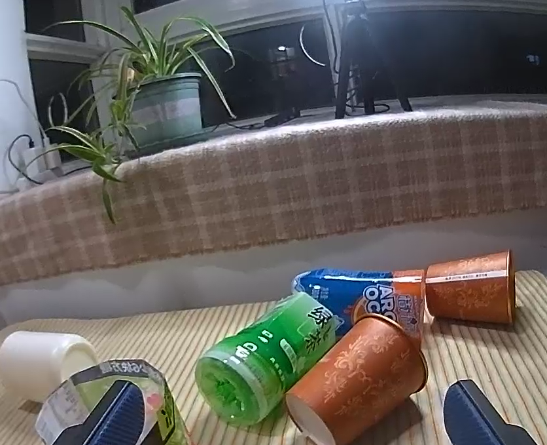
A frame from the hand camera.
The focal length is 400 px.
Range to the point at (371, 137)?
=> Estimated at 448 millimeters.
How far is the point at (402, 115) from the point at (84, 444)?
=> Estimated: 460 millimeters.
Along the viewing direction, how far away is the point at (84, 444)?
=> About 75 millimeters from the camera.
